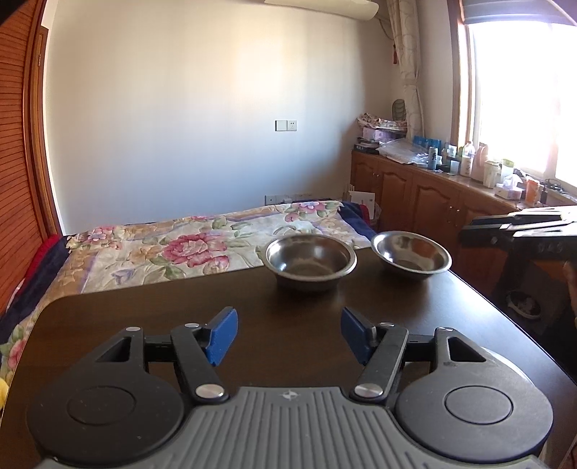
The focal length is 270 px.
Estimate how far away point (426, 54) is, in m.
1.44
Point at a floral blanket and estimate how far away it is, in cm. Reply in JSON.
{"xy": [109, 258], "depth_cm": 89.1}
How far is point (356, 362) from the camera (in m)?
0.25
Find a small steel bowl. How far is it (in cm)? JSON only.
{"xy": [305, 262], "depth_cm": 40.7}
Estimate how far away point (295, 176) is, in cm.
209.6
